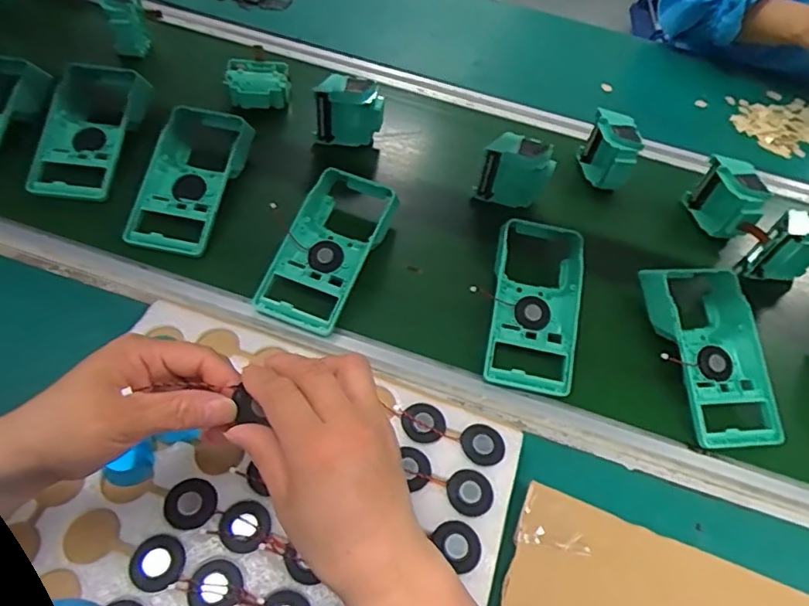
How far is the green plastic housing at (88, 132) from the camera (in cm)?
61.5
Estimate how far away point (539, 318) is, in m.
0.524
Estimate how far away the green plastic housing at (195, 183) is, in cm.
58.5
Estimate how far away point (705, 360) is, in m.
0.507
